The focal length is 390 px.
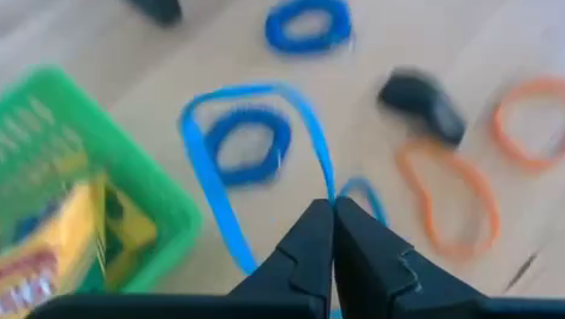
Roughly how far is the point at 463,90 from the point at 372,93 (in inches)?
2.28

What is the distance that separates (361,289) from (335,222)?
0.061 feet

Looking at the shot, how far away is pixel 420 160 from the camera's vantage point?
0.224 m

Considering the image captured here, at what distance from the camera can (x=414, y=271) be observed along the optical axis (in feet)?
0.216

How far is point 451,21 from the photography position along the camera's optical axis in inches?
10.20

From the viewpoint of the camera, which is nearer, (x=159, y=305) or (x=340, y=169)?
(x=159, y=305)

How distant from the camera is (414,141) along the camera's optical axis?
22.8 cm

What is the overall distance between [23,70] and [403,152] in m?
0.244

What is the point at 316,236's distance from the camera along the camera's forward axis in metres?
0.080

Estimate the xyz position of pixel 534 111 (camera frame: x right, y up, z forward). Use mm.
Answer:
(156, 30, 234)

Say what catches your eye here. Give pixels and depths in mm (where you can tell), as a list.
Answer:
- small black clip [422,106]: 219 mm
- blue rubber band [254,164]
- yellow crayon box [19,278]: 147 mm

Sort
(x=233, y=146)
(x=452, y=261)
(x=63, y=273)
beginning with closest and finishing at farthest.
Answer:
(x=63, y=273) → (x=452, y=261) → (x=233, y=146)

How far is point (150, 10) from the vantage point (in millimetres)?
261

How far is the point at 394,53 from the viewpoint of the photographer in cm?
25.0

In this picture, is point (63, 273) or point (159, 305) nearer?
point (159, 305)

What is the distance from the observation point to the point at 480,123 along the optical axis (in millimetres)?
231

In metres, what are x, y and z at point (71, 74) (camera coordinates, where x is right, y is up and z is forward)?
(-0.135, 0.055, 0.249)

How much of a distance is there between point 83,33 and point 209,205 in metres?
0.151
